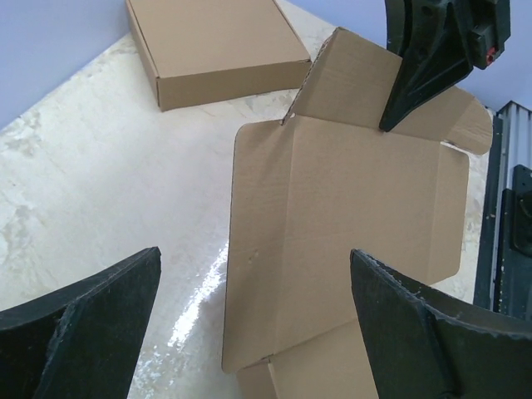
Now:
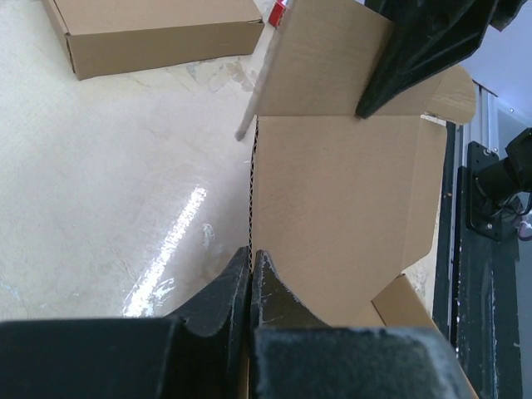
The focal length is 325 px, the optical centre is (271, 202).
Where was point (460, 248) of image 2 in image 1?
[502, 268]
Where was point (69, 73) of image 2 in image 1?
[155, 107]
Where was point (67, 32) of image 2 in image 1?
[158, 76]
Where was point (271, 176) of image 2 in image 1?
[307, 176]
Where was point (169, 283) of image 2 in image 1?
[224, 275]
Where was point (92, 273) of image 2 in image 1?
[165, 263]
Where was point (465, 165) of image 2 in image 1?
[509, 188]
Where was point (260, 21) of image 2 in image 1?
[308, 60]
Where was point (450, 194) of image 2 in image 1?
[494, 215]
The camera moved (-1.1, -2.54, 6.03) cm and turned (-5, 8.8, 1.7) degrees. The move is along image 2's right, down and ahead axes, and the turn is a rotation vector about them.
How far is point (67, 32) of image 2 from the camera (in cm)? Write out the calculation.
Match in image 1: (158, 76)
Lens distortion: small
Without the rotation = (158, 76) rotated by (5, -8.8, -1.7) degrees = (88, 36)
Disparity in x = 88 − 67 = 21 px
Pixels from centre = 88 − 271 = -183 px
Depth = (focal length × move right − pixels from centre × move ahead) / disparity = (325 × (-1.1) − (-183) × 6.03) / 21 = (-357.5 − (-1103.49)) / 21 = 745.99 / 21 = 35.5 cm
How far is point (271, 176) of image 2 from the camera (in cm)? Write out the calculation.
Match in image 1: (307, 176)
Lens distortion: small
Without the rotation = (307, 176) rotated by (5, -8.8, -1.7) degrees = (256, 147)
Disparity in y = 147 − 176 = -29 px
Pixels from centre = 147 − 202 = -55 px
Depth = (focal length × move down − pixels from centre × move ahead) / disparity = (325 × (-2.54) − (-55) × 6.03) / (-29) = (-825.5 − (-331.65)) / (-29) = -493.85 / (-29) = 17.0 cm
